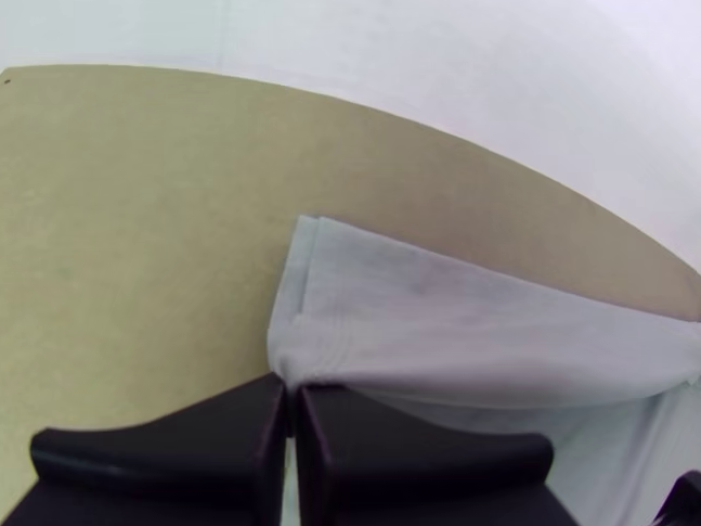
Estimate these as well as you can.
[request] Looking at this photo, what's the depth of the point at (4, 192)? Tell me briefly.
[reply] Roughly 0.147m.
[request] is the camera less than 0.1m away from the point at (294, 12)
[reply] No
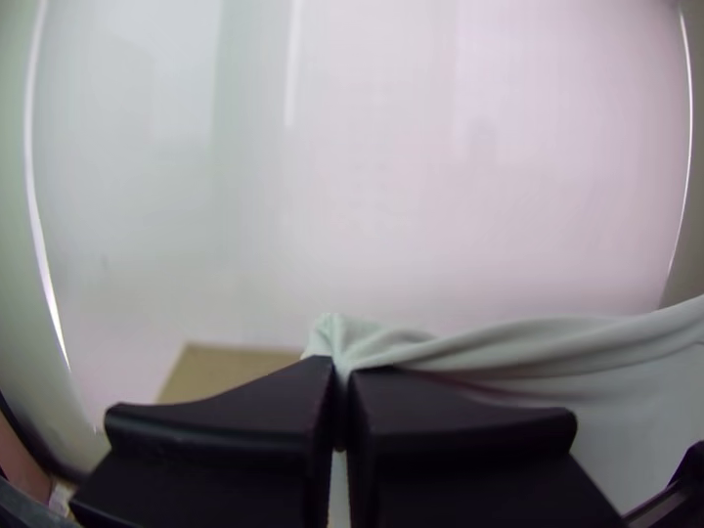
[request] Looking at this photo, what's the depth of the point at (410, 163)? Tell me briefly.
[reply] Roughly 0.590m.
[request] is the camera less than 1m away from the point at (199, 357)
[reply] Yes
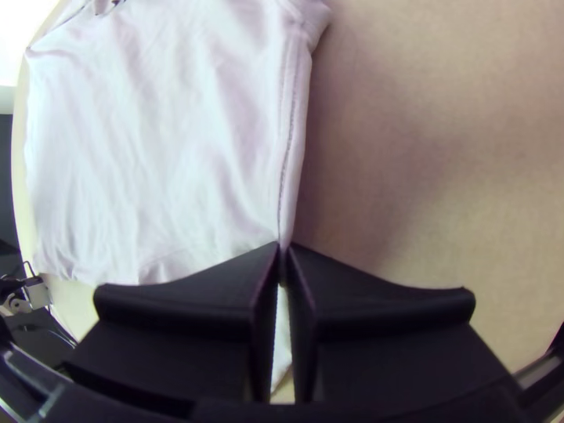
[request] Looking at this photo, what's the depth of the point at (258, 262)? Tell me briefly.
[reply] Roughly 0.079m.
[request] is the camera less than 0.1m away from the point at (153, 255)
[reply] No
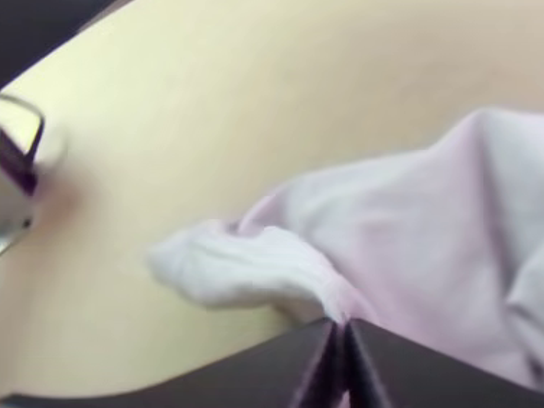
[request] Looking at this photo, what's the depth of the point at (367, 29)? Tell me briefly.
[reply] Roughly 0.371m.
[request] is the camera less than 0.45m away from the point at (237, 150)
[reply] Yes
